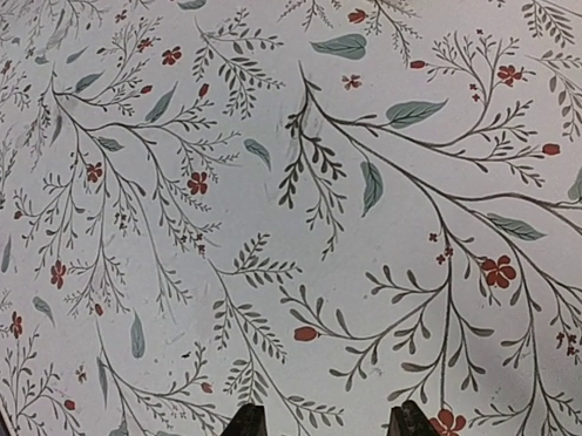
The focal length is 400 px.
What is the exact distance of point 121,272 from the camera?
0.223 meters

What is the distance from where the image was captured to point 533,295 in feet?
0.507

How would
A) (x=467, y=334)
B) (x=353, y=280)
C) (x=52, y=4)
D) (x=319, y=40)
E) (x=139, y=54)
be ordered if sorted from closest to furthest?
(x=467, y=334) < (x=353, y=280) < (x=319, y=40) < (x=139, y=54) < (x=52, y=4)

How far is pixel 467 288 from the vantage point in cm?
16.5

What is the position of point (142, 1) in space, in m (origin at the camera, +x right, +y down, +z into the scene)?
(-0.128, -0.181, 0.289)

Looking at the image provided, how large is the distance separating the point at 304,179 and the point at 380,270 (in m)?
0.060

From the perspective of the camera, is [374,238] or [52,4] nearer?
[374,238]

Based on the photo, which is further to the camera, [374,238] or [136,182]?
[136,182]

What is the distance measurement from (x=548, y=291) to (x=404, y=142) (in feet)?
0.331

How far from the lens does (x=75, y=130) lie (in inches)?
10.61

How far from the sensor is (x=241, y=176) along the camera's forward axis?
0.702 ft

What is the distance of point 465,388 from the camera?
15.4 cm

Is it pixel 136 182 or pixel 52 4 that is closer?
pixel 136 182

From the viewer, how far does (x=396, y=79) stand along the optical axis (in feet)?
0.661

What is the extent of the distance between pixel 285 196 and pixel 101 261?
0.125 metres

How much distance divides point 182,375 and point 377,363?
102mm

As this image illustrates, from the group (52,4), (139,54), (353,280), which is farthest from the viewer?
(52,4)

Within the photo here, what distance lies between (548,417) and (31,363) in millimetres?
316

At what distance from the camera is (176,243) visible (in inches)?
8.50

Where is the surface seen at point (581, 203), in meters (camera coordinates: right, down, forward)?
(0.139, -0.007, 0.156)

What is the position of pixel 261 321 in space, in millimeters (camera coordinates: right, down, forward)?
(-15, 50, 191)

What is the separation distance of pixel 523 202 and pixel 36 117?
365 millimetres

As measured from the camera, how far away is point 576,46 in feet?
0.569
